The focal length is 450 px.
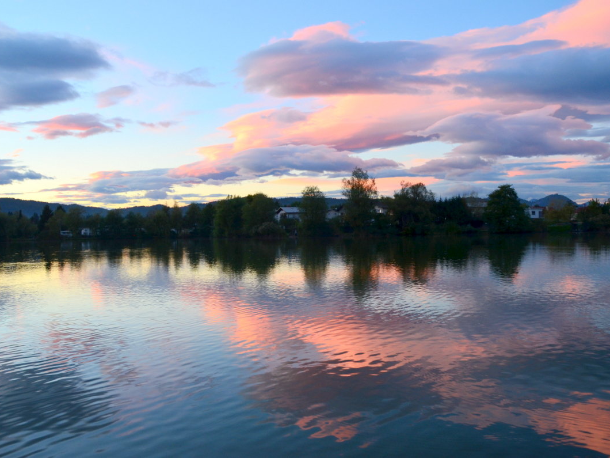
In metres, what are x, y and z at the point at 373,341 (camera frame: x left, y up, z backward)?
(-2.21, -3.66, -14.89)

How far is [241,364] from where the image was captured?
1277cm

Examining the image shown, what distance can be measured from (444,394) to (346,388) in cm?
223

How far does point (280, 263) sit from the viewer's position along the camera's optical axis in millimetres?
44789

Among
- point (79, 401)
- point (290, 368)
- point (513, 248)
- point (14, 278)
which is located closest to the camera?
point (79, 401)

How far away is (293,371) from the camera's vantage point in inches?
480

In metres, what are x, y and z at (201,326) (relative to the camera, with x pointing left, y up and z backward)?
(3.98, -3.77, -17.37)

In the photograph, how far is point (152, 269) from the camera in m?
41.6

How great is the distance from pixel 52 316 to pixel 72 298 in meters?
5.34

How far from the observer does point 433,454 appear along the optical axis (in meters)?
7.90

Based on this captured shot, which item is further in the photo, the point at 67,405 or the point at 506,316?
the point at 506,316

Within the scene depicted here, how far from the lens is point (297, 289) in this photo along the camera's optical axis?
88.1 feet

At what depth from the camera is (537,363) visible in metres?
12.4

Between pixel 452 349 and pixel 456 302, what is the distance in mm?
7941

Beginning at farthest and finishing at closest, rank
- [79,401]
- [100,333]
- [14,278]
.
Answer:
[14,278], [100,333], [79,401]

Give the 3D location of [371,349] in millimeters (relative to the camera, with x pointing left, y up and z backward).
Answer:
(-2034, -3699, -14029)

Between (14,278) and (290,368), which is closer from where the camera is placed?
(290,368)

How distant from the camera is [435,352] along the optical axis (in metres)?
13.6

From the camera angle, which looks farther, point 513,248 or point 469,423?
point 513,248

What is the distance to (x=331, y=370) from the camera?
1218 centimetres

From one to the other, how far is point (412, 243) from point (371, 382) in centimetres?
6780

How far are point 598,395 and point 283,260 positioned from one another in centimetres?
3984

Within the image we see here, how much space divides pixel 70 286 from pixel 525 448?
98.0 ft
